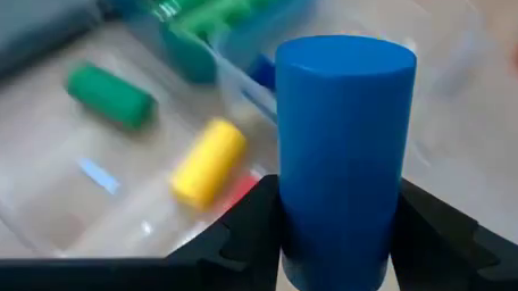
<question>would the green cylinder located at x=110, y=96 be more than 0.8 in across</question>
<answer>yes</answer>
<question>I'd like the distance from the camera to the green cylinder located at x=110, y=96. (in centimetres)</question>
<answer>27.5 cm</answer>
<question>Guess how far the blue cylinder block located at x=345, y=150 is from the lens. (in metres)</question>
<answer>0.074 m</answer>
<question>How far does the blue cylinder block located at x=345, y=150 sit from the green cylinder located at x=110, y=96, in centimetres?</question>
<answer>24.9 cm</answer>
